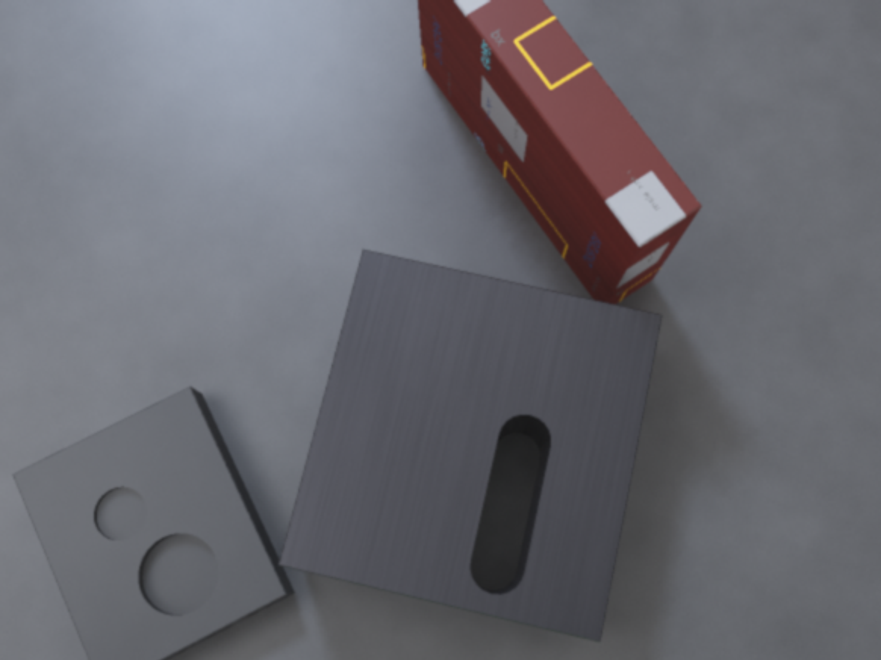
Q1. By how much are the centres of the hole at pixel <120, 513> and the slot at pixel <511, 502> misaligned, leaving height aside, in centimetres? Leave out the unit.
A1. 16.9

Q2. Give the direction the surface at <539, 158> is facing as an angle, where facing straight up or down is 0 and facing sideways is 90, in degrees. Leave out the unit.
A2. 90

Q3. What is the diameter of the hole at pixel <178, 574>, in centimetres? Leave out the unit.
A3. 3.5

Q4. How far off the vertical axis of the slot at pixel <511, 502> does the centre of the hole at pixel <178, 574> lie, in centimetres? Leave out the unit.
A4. 14.5

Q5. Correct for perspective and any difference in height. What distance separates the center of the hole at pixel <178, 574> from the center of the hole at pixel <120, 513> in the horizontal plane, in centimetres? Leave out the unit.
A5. 3.7

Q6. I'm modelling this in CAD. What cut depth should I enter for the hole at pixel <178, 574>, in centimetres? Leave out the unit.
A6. 0.5

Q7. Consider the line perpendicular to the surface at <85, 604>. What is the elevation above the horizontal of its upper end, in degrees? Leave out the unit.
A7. 90

